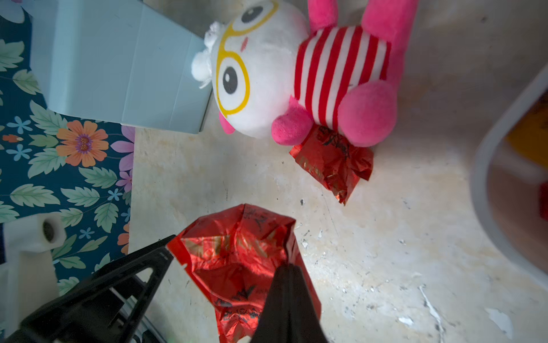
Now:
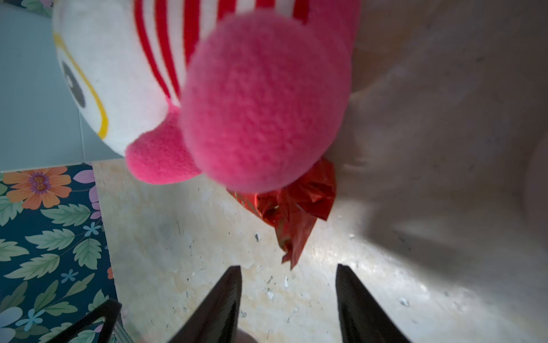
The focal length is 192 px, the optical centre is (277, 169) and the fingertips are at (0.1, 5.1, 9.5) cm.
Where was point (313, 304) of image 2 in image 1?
[339, 248]
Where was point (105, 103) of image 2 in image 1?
[251, 94]
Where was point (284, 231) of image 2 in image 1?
[339, 188]
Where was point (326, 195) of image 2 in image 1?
[369, 167]
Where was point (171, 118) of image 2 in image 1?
[296, 110]
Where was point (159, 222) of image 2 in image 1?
[205, 190]
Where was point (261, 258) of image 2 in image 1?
[302, 217]
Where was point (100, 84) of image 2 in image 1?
[257, 84]
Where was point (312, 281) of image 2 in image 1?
[341, 232]
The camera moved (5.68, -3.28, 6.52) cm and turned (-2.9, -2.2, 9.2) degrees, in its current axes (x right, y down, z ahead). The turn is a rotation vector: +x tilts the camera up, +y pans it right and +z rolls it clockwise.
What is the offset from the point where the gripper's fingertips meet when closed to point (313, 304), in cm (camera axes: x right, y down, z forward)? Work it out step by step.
Same point in image 1: (339, 248)
Lens distortion: small
Without the rotation = (339, 248) rotated by (2.9, 2.2, -9.2) degrees = (357, 227)
Parallax in y = 227 - 304 = -77 px
Pixels from centre = 227 - 169 = 58 px
Depth = (focal length * move down - pixels from centre * move ahead) / parallax = (192 * (-3.28) - 58 * 6.52) / (-77) = (-629.76 - 378.16) / (-77) = -1007.92 / (-77) = 13.1 cm
Right of the camera ≈ 2.4 cm
Down from the camera ≈ 8.6 cm
Offset = (right, down, depth) - fingertips = (2.4, 8.6, 13.1) - (0.1, 5.1, 9.5) = (2.3, 3.5, 3.6) cm
If I closed now, would that point be between the fingertips? no
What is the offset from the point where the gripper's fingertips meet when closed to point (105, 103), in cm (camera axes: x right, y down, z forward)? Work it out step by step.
Same point in image 1: (251, 94)
Lens distortion: small
Without the rotation = (251, 94) rotated by (2.9, 2.2, -9.2) degrees = (245, 88)
Parallax in x = 245 - 105 = 140 px
Pixels from centre = 245 - 277 = -32 px
Depth = (focal length * move right - pixels from centre * move ahead) / parallax = (192 * 5.68 - (-32) * 6.52) / 140 = (1090.56 - (-208.64)) / 140 = 1299.2 / 140 = 9.3 cm
Right of the camera ≈ -8.4 cm
Down from the camera ≈ -2.9 cm
Offset = (right, down, depth) - fingertips = (-8.4, -2.9, 9.3) - (0.1, 5.1, 9.5) = (-8.5, -8.0, -0.2) cm
If I closed now, would that point be between the fingertips? no
